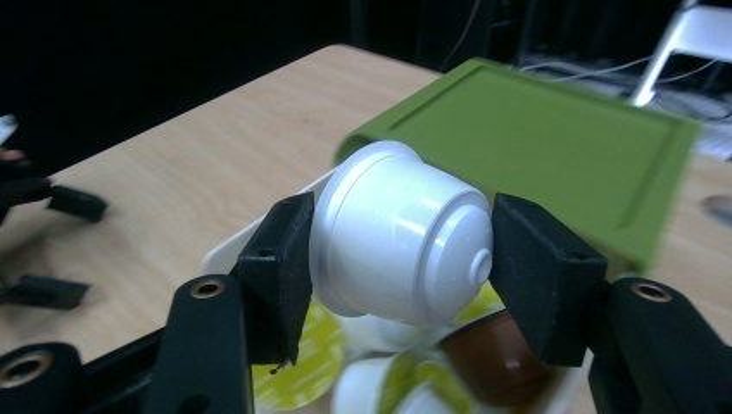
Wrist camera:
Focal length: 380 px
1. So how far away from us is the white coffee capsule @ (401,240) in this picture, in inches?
3.2 in
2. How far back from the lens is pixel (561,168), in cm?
17.8 cm
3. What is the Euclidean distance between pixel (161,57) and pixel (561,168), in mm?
858 mm
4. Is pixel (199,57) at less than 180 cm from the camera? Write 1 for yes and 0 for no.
1
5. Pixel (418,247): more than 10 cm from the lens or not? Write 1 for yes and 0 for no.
0
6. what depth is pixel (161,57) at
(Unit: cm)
78.8 cm
